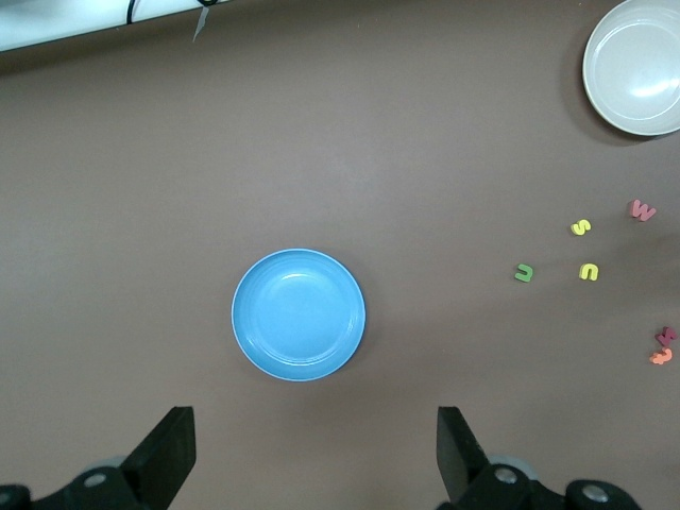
The width of the blue plate is 19.7 centimeters.
